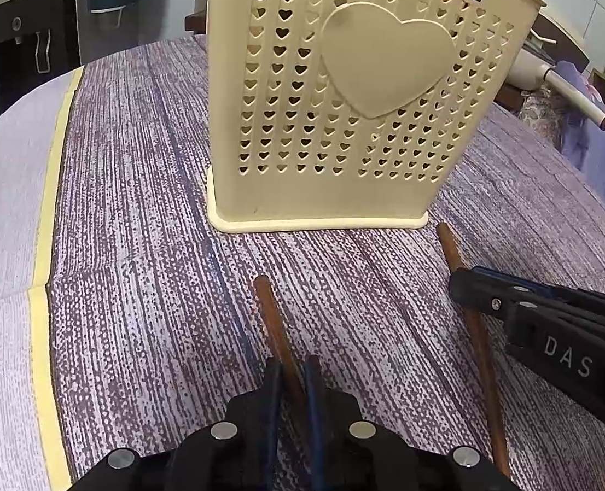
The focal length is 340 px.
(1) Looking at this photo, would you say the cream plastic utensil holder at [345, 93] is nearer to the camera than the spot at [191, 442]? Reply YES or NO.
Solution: NO.
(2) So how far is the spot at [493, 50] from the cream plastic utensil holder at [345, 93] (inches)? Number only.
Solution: 2.8
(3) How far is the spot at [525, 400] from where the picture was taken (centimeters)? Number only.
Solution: 13.1
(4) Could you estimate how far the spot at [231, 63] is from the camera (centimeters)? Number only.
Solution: 10.6
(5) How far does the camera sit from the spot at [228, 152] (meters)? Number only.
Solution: 0.138
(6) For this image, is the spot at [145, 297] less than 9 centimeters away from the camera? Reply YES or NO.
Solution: NO.
